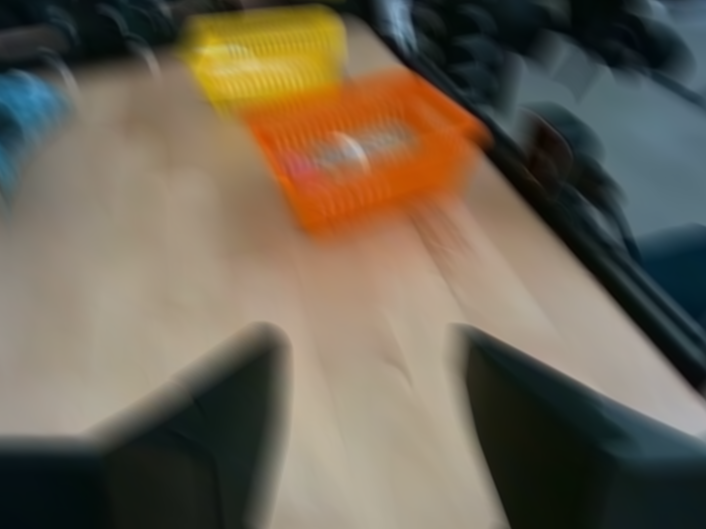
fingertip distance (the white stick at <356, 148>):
31.7 cm
